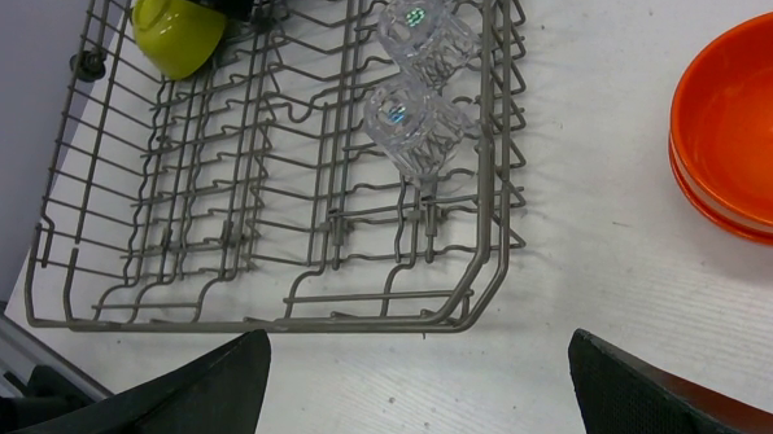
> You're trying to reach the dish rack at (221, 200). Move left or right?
Left
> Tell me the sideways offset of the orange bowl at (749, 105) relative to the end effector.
Right 166 mm
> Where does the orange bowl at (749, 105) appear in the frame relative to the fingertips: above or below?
Above
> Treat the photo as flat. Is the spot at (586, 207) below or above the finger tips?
Above
